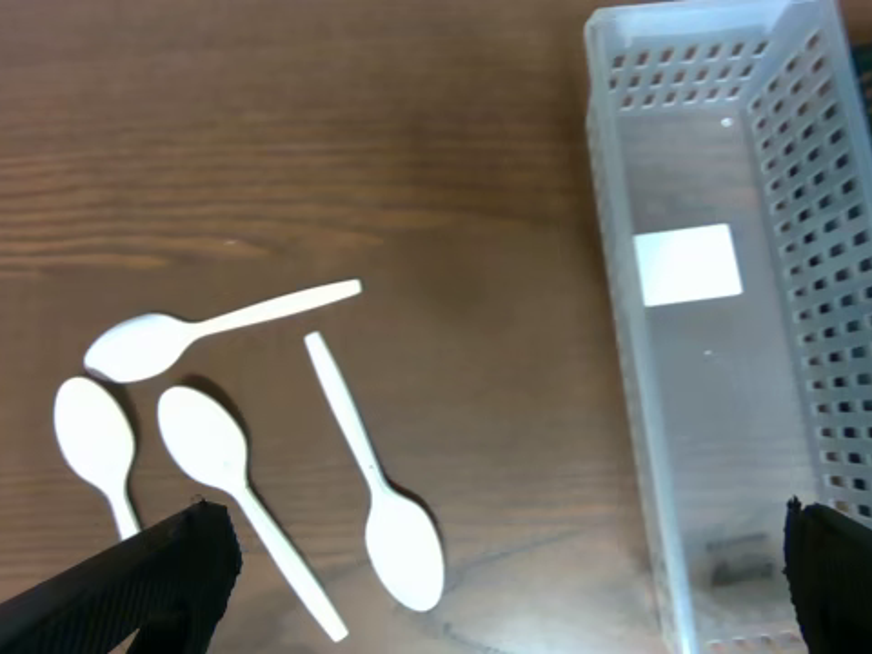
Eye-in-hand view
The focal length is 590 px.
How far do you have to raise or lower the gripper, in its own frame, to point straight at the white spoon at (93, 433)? down by 5.1 inches
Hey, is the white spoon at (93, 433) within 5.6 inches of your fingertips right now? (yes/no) no
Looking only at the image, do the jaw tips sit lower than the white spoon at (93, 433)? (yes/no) yes
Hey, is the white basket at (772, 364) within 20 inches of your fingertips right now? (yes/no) yes
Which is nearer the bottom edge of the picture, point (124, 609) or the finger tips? point (124, 609)
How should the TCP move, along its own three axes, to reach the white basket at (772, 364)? right by 6.3 inches, then down by 4.0 inches, then forward by 9.3 inches
